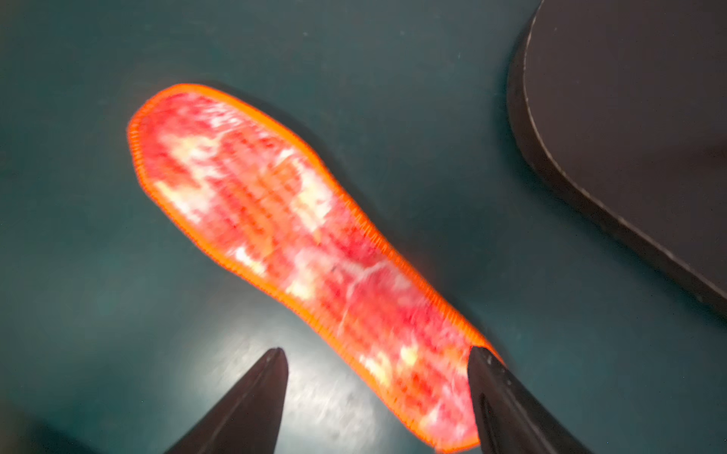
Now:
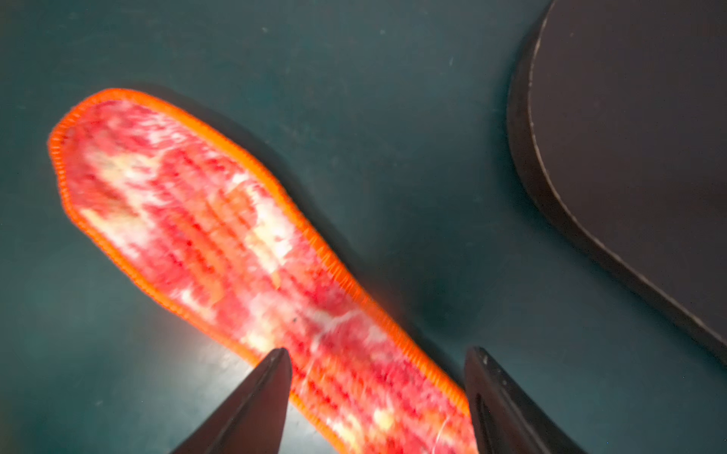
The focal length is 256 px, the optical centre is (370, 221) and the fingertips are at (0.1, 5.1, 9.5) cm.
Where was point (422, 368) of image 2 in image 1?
[441, 310]
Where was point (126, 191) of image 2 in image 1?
[191, 166]
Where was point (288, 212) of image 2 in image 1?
[327, 179]
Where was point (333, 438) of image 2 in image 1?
[366, 374]
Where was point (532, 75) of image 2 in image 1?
[526, 61]
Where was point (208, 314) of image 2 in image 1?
[258, 269]
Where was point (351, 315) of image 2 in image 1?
[380, 266]
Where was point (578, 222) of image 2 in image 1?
[567, 176]
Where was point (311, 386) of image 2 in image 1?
[346, 328]
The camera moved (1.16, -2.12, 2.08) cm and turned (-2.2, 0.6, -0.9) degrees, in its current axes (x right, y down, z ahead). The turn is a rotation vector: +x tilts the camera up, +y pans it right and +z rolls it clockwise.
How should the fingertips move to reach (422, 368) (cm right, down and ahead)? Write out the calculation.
Match in image 1: (441, 310)
Lens distortion: small
Without the rotation = (441, 310) rotated by (2.2, -0.6, 0.9) degrees = (436, 300)
Parallax in y = 300 - 368 = -68 px
Pixels from centre = 300 - 221 = 79 px
Depth = (focal length × move down - pixels from centre × move ahead) / parallax = (256 × (-2.12) - 79 × 2.08) / (-68) = (-542.72 - 164.32) / (-68) = -707.04 / (-68) = 10.4 cm
Right of the camera ≈ 2.1 cm
Down from the camera ≈ 5.6 cm
Offset = (right, down, depth) - fingertips = (2.1, 5.6, 10.4) - (0.1, 5.1, 9.5) = (2.0, 0.5, 0.9) cm
Between the fingers? maybe
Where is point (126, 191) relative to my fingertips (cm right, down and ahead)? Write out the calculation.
Match in image 1: (191, 166)
Lens distortion: small
Without the rotation = (191, 166) rotated by (2.2, -0.6, 0.9) degrees = (186, 152)
Parallax in x = 186 - 126 = 60 px
Pixels from centre = 186 - 370 = -184 px
Depth = (focal length × move right - pixels from centre × move ahead) / parallax = (256 × 1.16 - (-184) × 2.08) / 60 = (296.96 - (-382.72)) / 60 = 679.68 / 60 = 11.3 cm
Right of the camera ≈ -10.9 cm
Down from the camera ≈ -1.2 cm
Offset = (right, down, depth) - fingertips = (-10.9, -1.2, 11.3) - (0.1, 5.1, 9.5) = (-11.0, -6.3, 1.8) cm
Between the fingers? no
